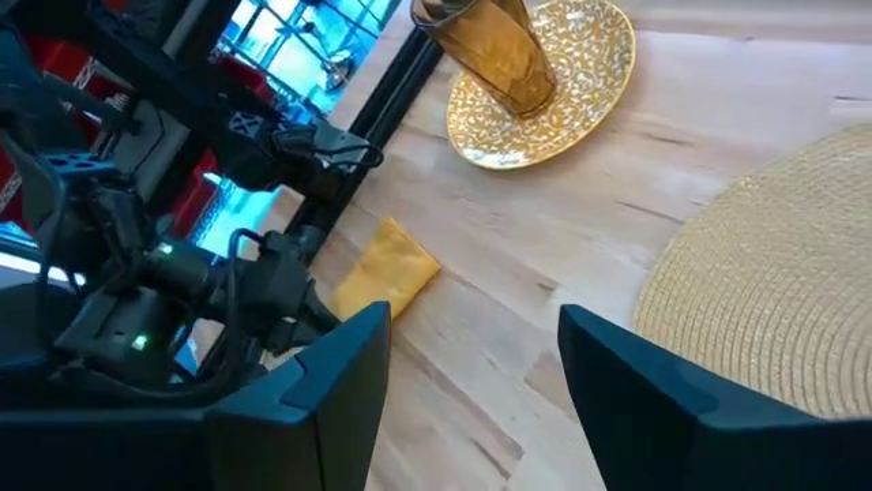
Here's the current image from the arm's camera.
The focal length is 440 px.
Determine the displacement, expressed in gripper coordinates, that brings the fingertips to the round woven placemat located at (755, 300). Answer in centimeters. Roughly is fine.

right: 21 centimetres, down: 8 centimetres, forward: 17 centimetres

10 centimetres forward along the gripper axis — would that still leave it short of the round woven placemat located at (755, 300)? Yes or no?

yes

